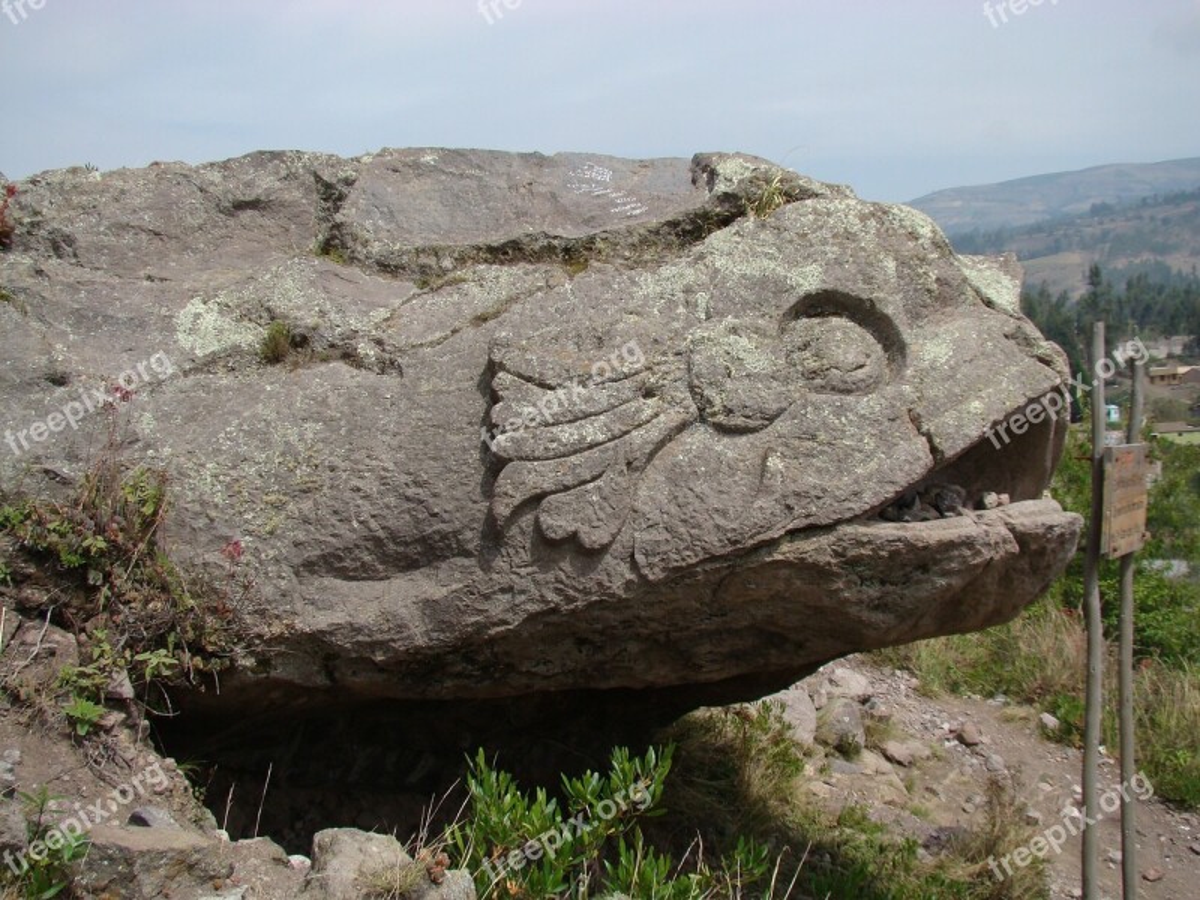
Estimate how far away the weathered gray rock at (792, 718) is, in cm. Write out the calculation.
Edges: (778, 692), (813, 744)
True size ≈ 28.0 cm
Size in pixels = √((813 − 778)² + (744 − 692)²) = 63 px
Focal length ≈ 1120 px
Depth = focal length × true size / size in pixels = 1120 × 28.0 / 63 = 497.8 cm
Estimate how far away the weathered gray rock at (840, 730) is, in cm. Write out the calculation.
Edges: (846, 697), (846, 757)
True size ≈ 26.6 cm
Size in pixels = 757 − 697 = 60 px
Depth = focal length × true size / size in pixels = 1120 × 26.6 / 60 = 496.5 cm
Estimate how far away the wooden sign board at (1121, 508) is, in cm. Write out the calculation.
Edges: (1126, 443), (1122, 557)
True size ≈ 33.0 cm
Size in pixels = √((1126 − 1122)² + (557 − 443)²) = 114 px
Depth = focal length × true size / size in pixels = 1120 × 33.0 / 114 = 324.2 cm
